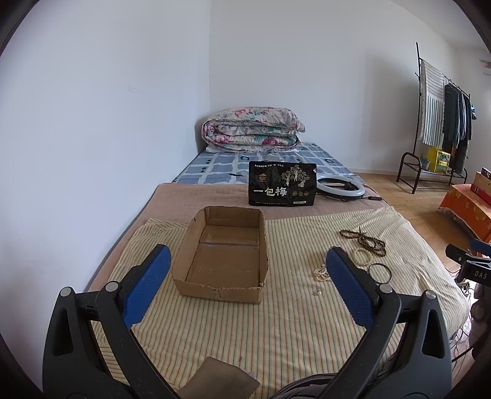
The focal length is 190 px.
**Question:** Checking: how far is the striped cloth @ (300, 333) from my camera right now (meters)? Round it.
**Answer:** 0.26 m

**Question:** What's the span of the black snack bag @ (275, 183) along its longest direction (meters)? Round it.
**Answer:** 0.24 m

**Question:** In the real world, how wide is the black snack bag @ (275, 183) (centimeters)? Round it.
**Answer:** 15 cm

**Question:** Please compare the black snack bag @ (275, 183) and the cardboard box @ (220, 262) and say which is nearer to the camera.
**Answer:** the cardboard box

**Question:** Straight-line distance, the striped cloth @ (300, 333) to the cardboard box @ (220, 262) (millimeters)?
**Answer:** 236 mm

